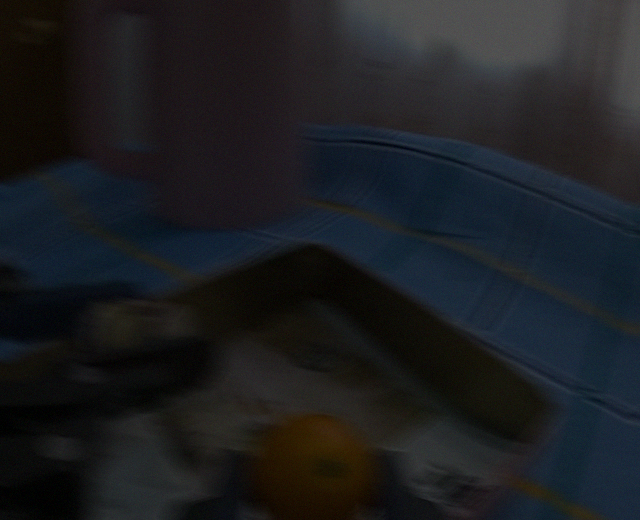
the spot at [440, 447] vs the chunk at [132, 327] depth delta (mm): 46
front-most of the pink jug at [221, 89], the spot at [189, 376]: spot at [189, 376]
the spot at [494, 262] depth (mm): 307
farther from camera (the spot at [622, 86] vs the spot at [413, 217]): spot at [622, 86]
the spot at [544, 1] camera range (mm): 1012
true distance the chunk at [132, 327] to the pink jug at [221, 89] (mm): 229
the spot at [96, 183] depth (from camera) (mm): 384
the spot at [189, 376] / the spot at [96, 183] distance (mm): 327
